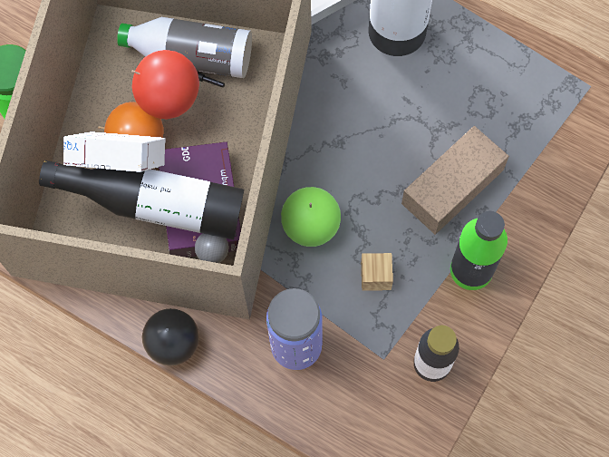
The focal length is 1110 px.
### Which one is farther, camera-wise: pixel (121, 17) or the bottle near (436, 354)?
pixel (121, 17)

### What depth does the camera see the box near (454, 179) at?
about 1.34 m

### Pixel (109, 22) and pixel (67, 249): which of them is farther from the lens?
pixel (109, 22)

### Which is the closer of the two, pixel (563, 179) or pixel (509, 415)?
pixel (563, 179)

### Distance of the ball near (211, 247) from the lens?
about 1.28 m

